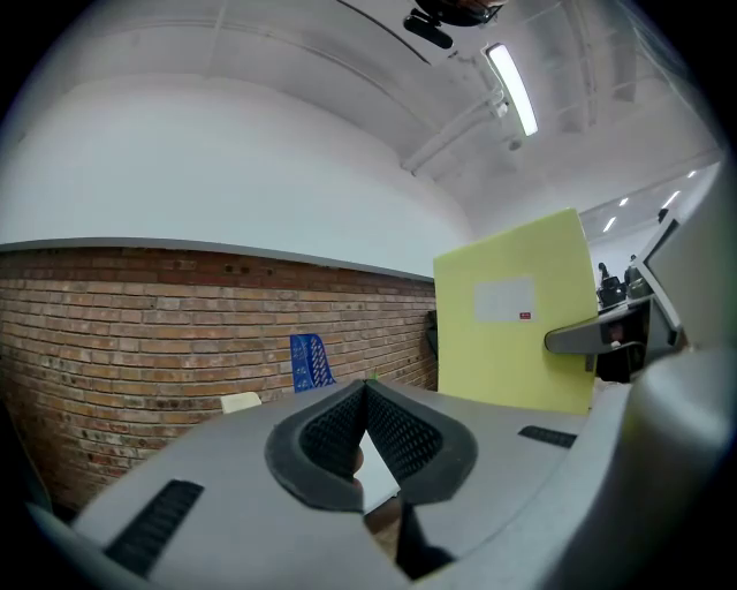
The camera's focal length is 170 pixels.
- Report the depth value at the folder at (x=514, y=311). No need to be exact.
- 183 millimetres
- Report the depth value at the spot at pixel (x=333, y=436). No need to be exact.
- 73 millimetres
- Report the depth value at the brick wall at (x=259, y=352). No need to be exact.
- 673 millimetres
